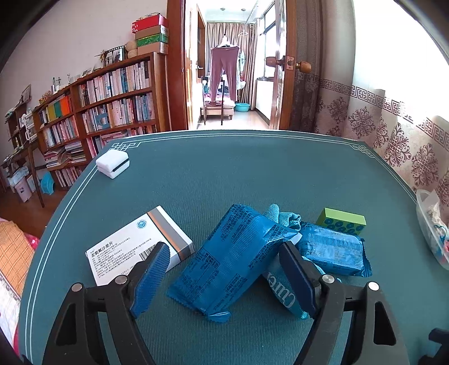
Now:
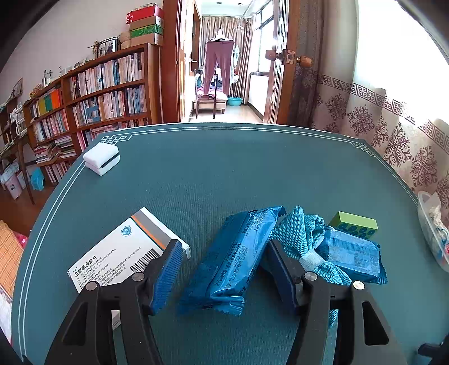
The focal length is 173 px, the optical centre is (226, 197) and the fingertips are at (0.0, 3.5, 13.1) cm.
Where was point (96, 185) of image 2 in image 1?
[108, 187]
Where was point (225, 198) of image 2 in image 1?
[228, 198]
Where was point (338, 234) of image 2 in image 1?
[317, 230]
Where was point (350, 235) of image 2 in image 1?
[331, 231]
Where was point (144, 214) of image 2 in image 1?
[159, 211]
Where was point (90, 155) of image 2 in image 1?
[102, 160]
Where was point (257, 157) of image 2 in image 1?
[257, 161]
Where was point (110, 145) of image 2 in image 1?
[121, 151]
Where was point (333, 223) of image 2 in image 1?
[320, 219]
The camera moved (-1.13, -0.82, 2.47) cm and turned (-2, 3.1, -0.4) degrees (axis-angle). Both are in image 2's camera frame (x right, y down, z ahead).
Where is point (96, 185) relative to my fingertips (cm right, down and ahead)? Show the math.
Match in image 1: (108, 187)
Lens distortion: too large to triangulate
Estimated depth: about 20.1 cm
Right of the camera: about -18.9 cm
Down from the camera: about -1.8 cm
Offset = (right, down, depth) - fingertips = (-18.9, -1.8, 20.1) - (0.0, 3.5, 13.1) = (-18.9, -5.3, 7.0) cm
If I closed now, would that point be between the fingertips? no
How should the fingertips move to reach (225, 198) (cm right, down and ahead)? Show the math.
Match in image 1: (228, 198)
Lens distortion: small
Without the rotation = (228, 198) rotated by (2, -3.1, 0.4) degrees = (219, 192)
Disparity in x = 219 - 225 = -6 px, too small to triangulate
Estimated depth: about 19.8 cm
Right of the camera = (x - centre x) * depth / focal length = (225 - 226) * 19.8 / 173 = -0.1 cm
Down from the camera = (y - centre y) * depth / focal length = (198 - 197) * 19.8 / 173 = 0.1 cm
Offset = (right, down, depth) - fingertips = (-0.1, 0.1, 19.8) - (0.0, 3.5, 13.1) = (-0.1, -3.4, 6.7) cm
If I closed now, would that point be between the fingertips? no
